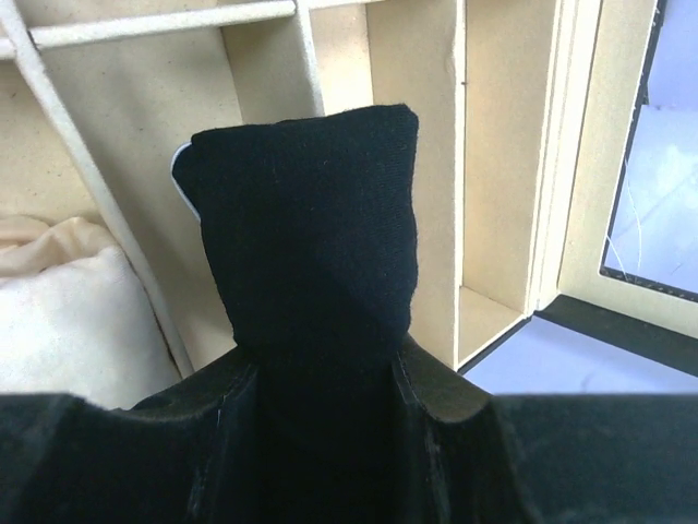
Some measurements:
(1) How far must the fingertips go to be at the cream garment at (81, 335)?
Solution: 7.8 cm
